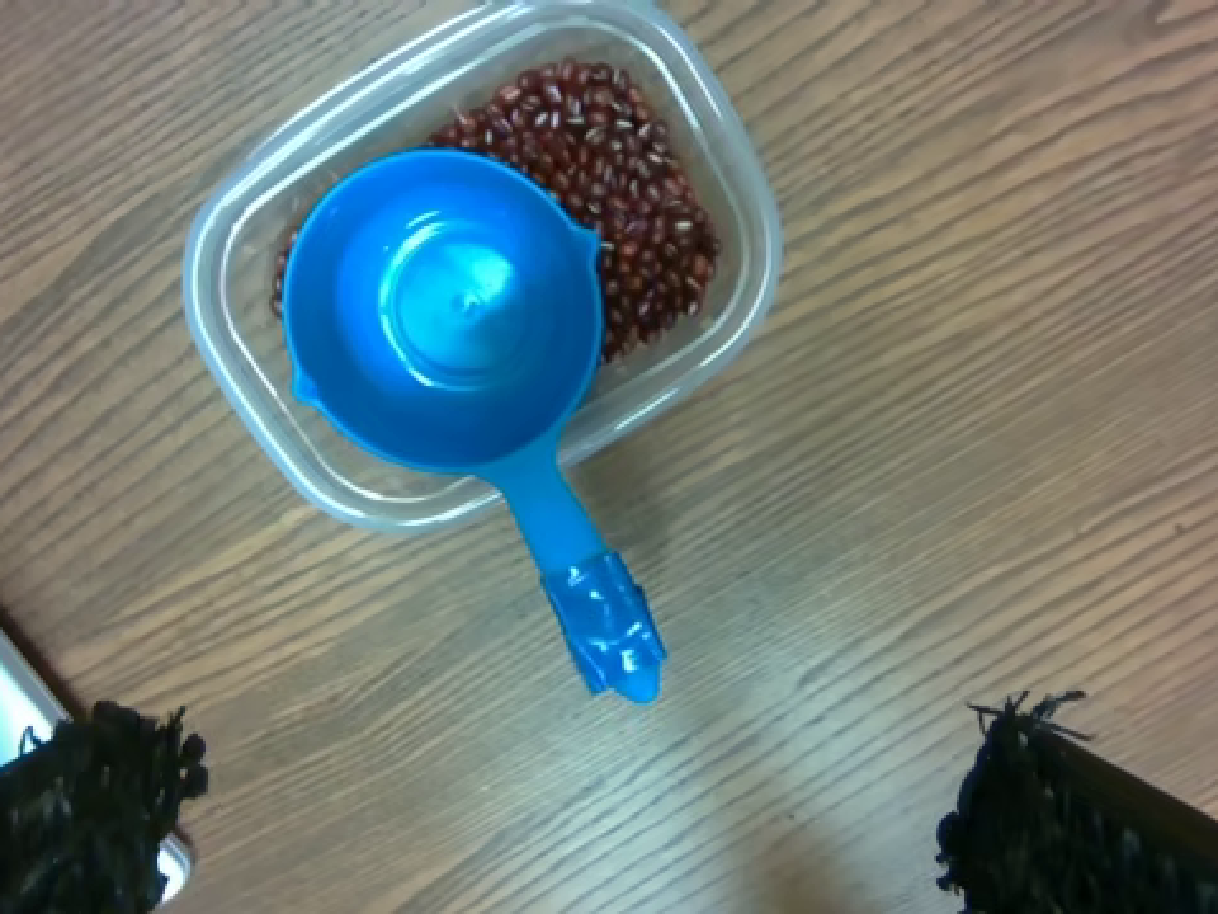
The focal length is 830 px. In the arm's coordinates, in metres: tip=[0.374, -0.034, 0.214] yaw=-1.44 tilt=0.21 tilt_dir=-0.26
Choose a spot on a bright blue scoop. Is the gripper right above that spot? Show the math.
Bright blue scoop: at (442, 305)
Going straight down, the gripper lands at: (541, 458)
Gap right in the picture ≈ -0.030 m
Gap up in the picture ≈ 0.039 m
Picture right, in the arm's axes = (cos(yaw), sin(yaw)) = (cos(-1.44), sin(-1.44)) = (0.130, -0.991)
Picture up, in the arm's axes = (-sin(yaw), cos(yaw)) = (0.991, 0.130)
Move = gap right * picture right + gap up * picture up = -0.030 * (0.130, -0.991) + 0.039 * (0.991, 0.130) = (0.035, 0.035) m
Target = tip + move = (0.374, -0.034) + (0.035, 0.035) = (0.409, 0.001) m
Distance to move = sqrt(0.035^2 + 0.035^2) = 0.049 m
Lined up (within 0.02 m)? 0.049 >= 0.02, so no
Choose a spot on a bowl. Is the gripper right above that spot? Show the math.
Bowl: at (374, 118)
Going straight down, the gripper lands at: (541, 458)
Gap right in the picture ≈ -0.043 m
Gap up in the picture ≈ 0.091 m
Picture right, in the arm's axes = (cos(yaw), sin(yaw)) = (cos(-1.44), sin(-1.44)) = (0.130, -0.991)
Picture up, in the arm's axes = (-sin(yaw), cos(yaw)) = (0.991, 0.130)
Move = gap right * picture right + gap up * picture up = -0.043 * (0.130, -0.991) + 0.091 * (0.991, 0.130) = (0.085, 0.054) m
Target = tip + move = (0.374, -0.034) + (0.085, 0.054) = (0.459, 0.020) m
Distance to move = sqrt(0.085^2 + 0.054^2) = 0.101 m
Lined up (within 0.02 m)? 0.101 >= 0.02, so no
